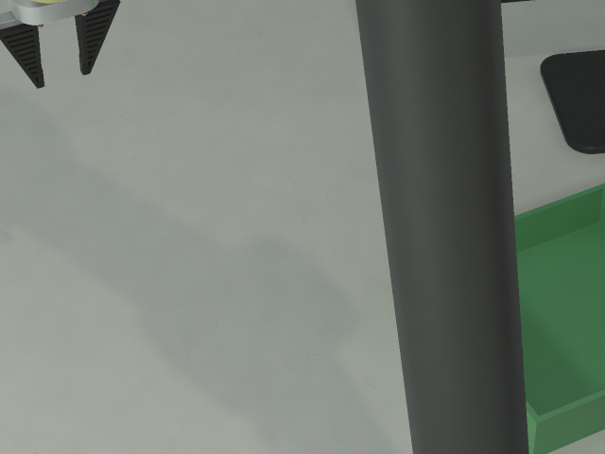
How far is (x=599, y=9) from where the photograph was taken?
1.763 m

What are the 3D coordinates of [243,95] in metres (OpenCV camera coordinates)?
(-0.066, -0.147, 1.665)

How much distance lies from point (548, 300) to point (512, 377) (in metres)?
0.533

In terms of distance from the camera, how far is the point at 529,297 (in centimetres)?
141.4

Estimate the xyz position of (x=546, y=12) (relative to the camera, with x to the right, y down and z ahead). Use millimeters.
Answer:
(289, -253, 1762)

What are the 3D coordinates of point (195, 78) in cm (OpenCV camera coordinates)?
(-12.2, -16.8, 169.0)

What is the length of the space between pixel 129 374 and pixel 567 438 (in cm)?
39.8

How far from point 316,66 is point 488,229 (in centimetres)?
90.6

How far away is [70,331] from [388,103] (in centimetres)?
70.3

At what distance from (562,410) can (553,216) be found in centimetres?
25.7

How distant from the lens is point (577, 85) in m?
1.641

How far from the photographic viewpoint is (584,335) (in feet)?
4.515

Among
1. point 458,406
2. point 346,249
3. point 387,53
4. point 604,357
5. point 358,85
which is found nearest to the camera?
point 387,53

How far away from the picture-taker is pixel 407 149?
784 mm

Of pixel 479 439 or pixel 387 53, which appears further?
pixel 479 439

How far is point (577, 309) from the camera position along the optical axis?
1.400 meters

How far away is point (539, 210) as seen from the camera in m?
1.437

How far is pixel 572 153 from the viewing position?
1.572m

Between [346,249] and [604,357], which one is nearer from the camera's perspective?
[604,357]

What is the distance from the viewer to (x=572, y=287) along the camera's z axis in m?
1.423

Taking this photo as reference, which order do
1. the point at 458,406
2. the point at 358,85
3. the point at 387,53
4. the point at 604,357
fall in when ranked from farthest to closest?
the point at 358,85 > the point at 604,357 > the point at 458,406 > the point at 387,53

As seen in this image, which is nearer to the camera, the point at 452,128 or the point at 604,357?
the point at 452,128

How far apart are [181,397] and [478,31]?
2.215 ft
